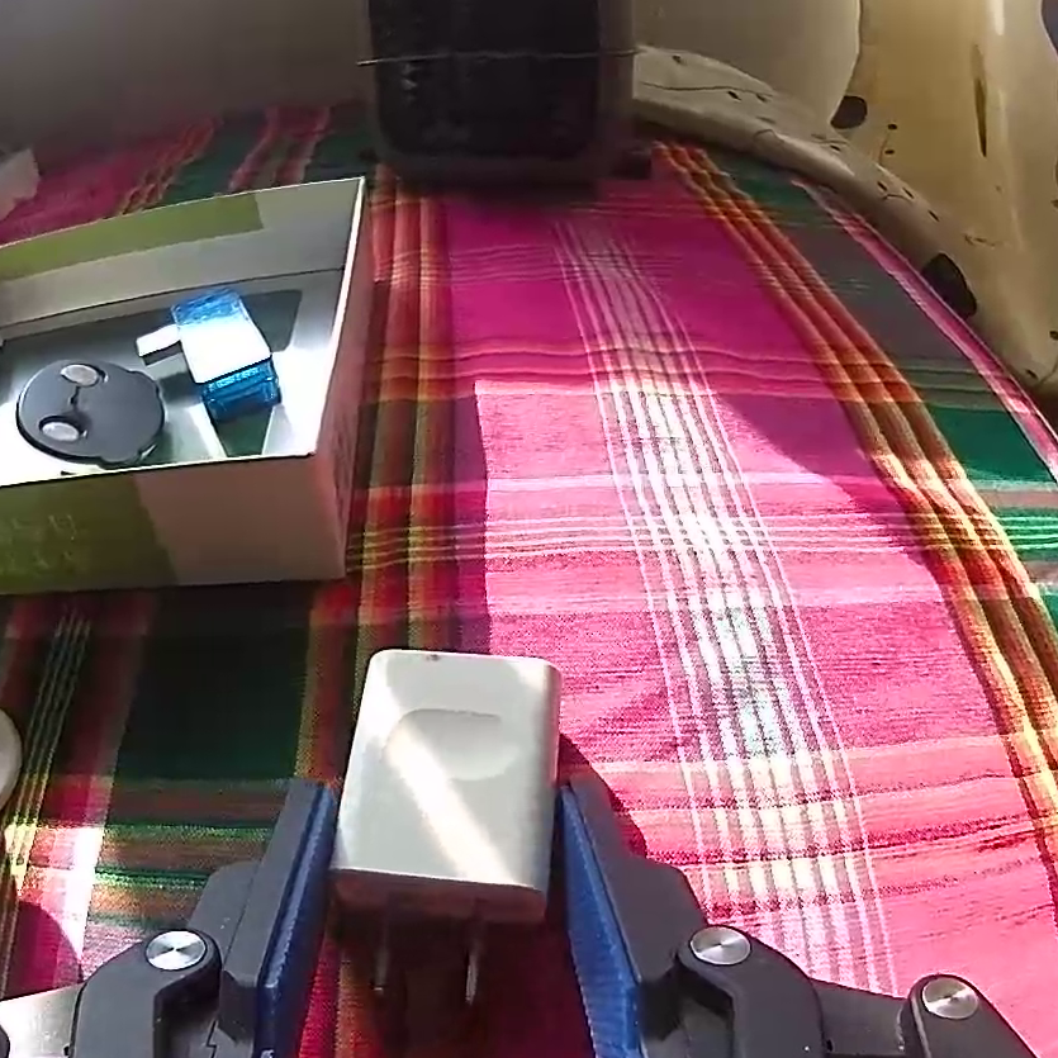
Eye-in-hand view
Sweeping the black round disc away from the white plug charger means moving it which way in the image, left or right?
left
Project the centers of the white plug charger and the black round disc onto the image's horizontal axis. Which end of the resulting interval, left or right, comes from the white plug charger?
right
